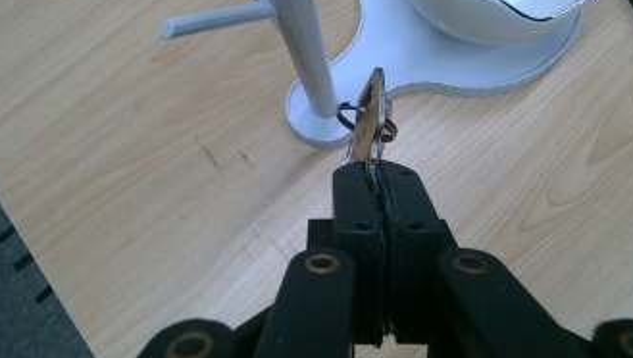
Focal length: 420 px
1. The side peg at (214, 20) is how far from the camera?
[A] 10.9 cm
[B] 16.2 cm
B
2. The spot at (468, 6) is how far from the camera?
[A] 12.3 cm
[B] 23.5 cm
B
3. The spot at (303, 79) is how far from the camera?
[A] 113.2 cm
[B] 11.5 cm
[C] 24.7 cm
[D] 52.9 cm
C
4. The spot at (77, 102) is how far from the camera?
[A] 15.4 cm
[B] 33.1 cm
B
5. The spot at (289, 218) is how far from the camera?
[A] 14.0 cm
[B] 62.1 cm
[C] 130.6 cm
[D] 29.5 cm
D
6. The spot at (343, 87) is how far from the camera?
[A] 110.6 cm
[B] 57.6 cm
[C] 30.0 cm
C
